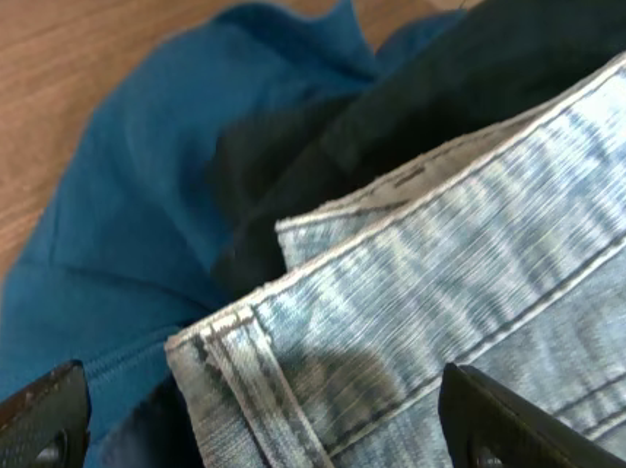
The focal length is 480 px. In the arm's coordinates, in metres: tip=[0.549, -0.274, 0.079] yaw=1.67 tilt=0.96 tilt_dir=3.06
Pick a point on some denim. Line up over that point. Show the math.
Denim: pixel (550, 273)
Where the gripper would land: (259, 394)
Gap right in the picture ≈ 0.073 m
Gap up in the picture ≈ 0.031 m
Picture right, in the arm's axes = (cos(yaw), sin(yaw)) = (cos(1.67), sin(1.67)) = (-0.099, 0.995)
Picture up, in the arm's axes = (-sin(yaw), cos(yaw)) = (-0.995, -0.099)
Move = gap right × picture right + gap up × picture up = 0.073 × (-0.099, 0.995) + 0.031 × (-0.995, -0.099) = (-0.038, 0.070) m
Goal = tip + move = (0.549, -0.274) + (-0.038, 0.070) = (0.511, -0.204) m
Distance to move = √((-0.038)² + 0.070²) = 0.080 m
Lined up to begin with (within 0.02 m)? 0.080 ≥ 0.02, so no
